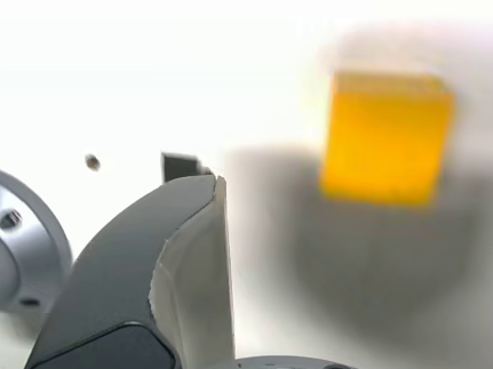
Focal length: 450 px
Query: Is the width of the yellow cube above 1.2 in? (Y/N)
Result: Y
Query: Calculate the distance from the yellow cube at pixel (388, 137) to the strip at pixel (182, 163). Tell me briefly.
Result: About 4.1 in, straight-line.
